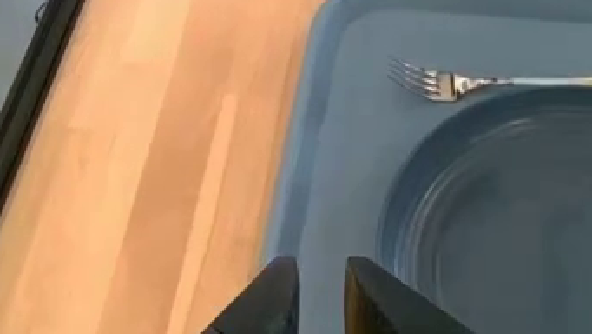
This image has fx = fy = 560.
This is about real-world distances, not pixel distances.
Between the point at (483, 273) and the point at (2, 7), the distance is 177.7 cm.
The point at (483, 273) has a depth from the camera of 36.8 cm.
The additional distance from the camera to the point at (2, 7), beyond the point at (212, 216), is 130.0 cm.
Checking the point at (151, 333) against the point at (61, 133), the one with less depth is the point at (151, 333).
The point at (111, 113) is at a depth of 45.1 cm.
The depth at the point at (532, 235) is 37.8 cm.
